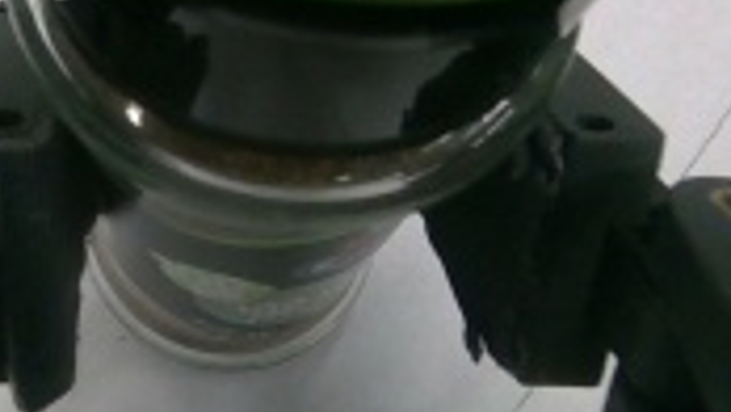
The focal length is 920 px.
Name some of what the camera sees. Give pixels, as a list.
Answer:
- small glass jar [258,174]

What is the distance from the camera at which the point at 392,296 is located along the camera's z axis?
0.459 feet

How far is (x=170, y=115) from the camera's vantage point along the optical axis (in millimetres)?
55

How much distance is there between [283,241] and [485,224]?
0.061ft

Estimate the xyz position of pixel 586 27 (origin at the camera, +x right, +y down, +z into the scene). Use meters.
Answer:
(0.036, -0.030, 0.161)

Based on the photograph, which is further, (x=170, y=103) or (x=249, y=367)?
(x=249, y=367)

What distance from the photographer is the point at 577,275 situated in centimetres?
7.1

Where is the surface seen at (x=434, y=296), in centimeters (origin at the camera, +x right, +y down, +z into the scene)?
(1.0, 1.3, 14.1)

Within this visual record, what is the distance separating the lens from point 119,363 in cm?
12.8

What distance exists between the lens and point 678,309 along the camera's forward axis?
0.059 metres

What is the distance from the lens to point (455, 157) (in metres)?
0.062

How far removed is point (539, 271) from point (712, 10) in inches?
4.47

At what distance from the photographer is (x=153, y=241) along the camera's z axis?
0.076 m

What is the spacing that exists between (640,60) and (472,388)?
0.208 feet

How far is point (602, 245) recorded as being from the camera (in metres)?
0.071

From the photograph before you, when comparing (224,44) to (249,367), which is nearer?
(224,44)

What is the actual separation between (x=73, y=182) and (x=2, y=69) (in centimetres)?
1.1

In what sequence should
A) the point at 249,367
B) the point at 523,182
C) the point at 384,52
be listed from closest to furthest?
the point at 384,52, the point at 523,182, the point at 249,367
